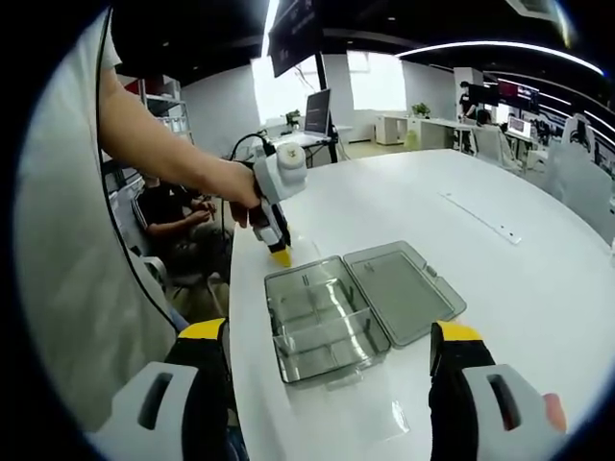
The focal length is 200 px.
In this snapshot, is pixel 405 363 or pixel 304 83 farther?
pixel 304 83

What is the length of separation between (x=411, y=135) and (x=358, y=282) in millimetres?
3985

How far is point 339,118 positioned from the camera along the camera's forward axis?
3853mm

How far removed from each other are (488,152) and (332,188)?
5.877 feet

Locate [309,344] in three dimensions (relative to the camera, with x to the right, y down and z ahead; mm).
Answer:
(-17, 134, 221)

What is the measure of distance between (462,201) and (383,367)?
0.499 meters

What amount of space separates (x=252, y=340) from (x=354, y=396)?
156mm

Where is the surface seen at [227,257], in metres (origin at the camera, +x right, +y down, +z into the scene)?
(-0.443, 0.109, 0.855)

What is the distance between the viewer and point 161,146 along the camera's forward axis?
18.1 cm

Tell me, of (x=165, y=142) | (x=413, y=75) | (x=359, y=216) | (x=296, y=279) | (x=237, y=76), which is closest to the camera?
(x=165, y=142)

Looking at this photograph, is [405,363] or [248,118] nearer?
[405,363]

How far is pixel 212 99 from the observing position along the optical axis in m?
2.841

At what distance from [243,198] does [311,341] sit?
0.677 feet

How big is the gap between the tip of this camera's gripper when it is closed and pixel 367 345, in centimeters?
13.3

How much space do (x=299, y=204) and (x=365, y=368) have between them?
0.460 meters

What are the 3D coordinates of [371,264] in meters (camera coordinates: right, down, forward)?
(0.074, 0.047, 0.306)

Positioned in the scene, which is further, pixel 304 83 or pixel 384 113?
pixel 384 113

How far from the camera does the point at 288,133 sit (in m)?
2.416

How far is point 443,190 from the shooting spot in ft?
1.770

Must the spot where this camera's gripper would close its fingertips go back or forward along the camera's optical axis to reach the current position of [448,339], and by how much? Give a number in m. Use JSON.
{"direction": "back", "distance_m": 0.053}

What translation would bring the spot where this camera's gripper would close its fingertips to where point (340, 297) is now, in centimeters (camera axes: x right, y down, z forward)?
(1.4, 3.9, 16.5)

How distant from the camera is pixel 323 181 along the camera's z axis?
0.688 metres

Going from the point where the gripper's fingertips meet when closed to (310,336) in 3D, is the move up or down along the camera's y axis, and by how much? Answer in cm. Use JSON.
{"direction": "down", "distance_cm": 6.2}

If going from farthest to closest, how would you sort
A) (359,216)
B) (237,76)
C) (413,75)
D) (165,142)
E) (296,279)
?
(413,75)
(237,76)
(359,216)
(296,279)
(165,142)

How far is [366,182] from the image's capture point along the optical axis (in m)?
0.638

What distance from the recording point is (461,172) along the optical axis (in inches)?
26.20

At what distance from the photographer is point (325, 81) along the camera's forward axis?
2.644 feet
